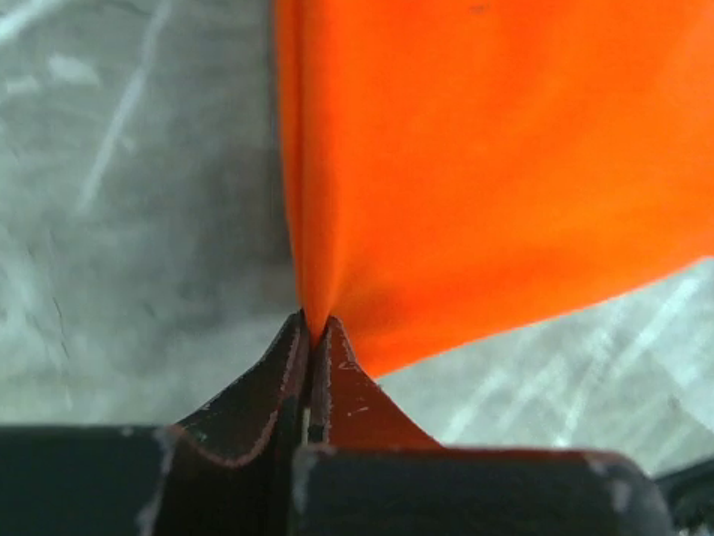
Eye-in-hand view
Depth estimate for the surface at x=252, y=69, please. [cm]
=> 13.0 cm, roughly.
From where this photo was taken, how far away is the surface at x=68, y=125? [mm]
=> Close to 118 mm.
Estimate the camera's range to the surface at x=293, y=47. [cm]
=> The surface at x=293, y=47 sits about 12.9 cm away.
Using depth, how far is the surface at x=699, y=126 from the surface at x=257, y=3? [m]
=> Best guess: 0.161 m.
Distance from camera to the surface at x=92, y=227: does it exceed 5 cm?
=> yes
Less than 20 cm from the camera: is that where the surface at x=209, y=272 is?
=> yes
